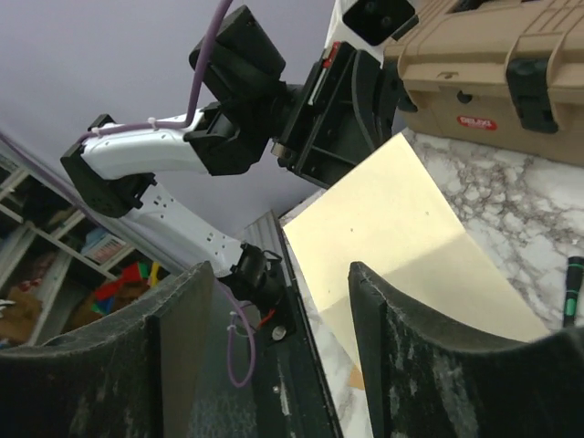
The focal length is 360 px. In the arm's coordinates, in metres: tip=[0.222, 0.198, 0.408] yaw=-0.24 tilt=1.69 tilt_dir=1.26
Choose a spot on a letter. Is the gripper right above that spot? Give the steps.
Letter: at (401, 237)
Where the gripper would land: below the image
Error right in the image: about 0.040 m
Error up in the image: about 0.053 m
Image right, in the arm's axes = (cos(yaw), sin(yaw)) = (cos(-0.24), sin(-0.24)) = (0.971, -0.238)
Image up, in the arm's axes = (-sin(yaw), cos(yaw)) = (0.238, 0.971)
Move = error right * image right + error up * image up = 0.040 * (0.971, -0.238) + 0.053 * (0.238, 0.971) = (0.051, 0.042) m
New position = tip + move = (0.222, 0.198) + (0.051, 0.042) = (0.273, 0.240) m
Distance to move = sqrt(0.051^2 + 0.042^2) = 0.066 m
Lined up (within 0.02 m)? 0.066 >= 0.02, so no
